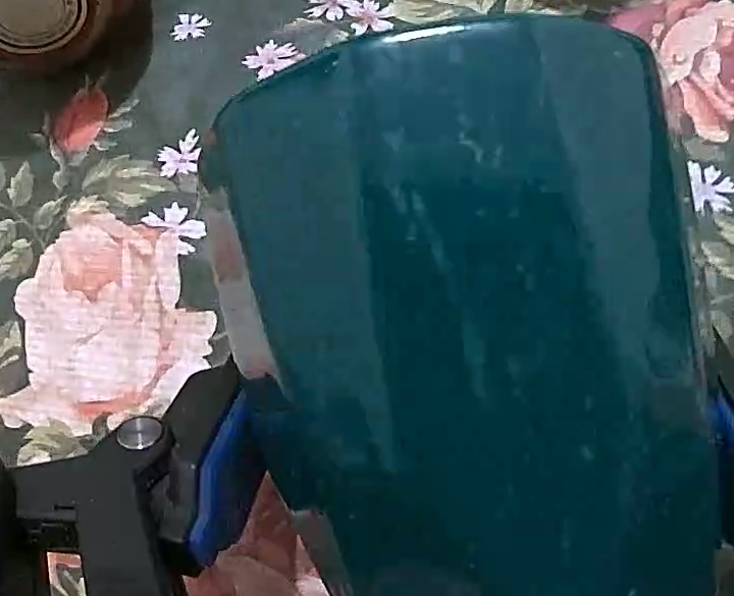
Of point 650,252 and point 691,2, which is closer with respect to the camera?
point 650,252

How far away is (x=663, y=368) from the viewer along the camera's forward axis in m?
0.069

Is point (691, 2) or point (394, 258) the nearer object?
point (394, 258)

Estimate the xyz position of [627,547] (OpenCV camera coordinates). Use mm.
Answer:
(31, 33, 71)

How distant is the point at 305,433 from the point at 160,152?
0.299 ft

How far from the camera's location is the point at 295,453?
0.278ft

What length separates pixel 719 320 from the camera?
0.116 m

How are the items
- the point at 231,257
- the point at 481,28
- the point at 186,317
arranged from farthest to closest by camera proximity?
the point at 186,317 → the point at 231,257 → the point at 481,28

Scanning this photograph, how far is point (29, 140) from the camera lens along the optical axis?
0.150 m

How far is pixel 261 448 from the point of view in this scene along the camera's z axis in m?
0.100

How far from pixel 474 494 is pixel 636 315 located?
0.092ft

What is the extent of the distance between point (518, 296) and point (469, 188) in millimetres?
13

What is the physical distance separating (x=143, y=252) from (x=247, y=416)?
57 millimetres

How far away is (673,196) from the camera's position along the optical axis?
69 mm

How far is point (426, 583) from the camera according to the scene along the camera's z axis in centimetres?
7.6

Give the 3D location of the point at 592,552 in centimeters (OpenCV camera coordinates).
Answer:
(2.6, 3.3, 7.0)

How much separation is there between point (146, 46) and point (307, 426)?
121 millimetres

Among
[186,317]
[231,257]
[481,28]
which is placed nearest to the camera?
[481,28]

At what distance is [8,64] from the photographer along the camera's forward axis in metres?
0.141

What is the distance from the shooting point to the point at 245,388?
0.097 meters

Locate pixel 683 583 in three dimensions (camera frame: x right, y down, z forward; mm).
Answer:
(41, 43, 73)

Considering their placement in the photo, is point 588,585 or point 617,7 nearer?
point 588,585
